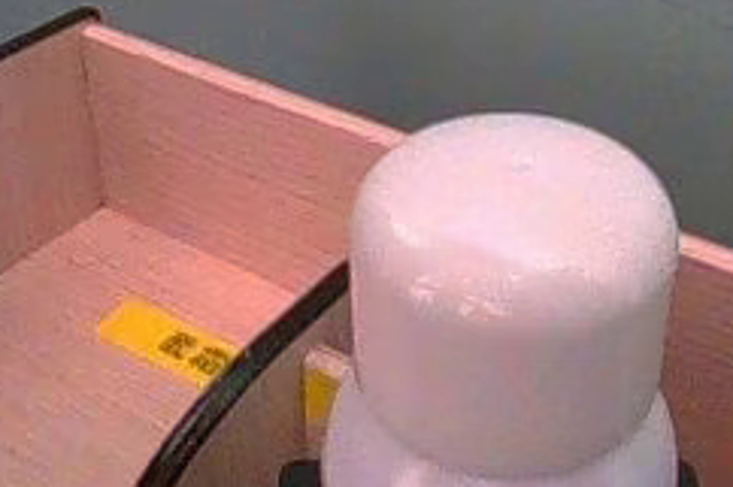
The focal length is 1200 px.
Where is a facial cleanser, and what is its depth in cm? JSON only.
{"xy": [501, 400], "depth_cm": 11.4}
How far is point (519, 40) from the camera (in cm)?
32.3
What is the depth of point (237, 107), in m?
0.272
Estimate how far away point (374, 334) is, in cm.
12.0
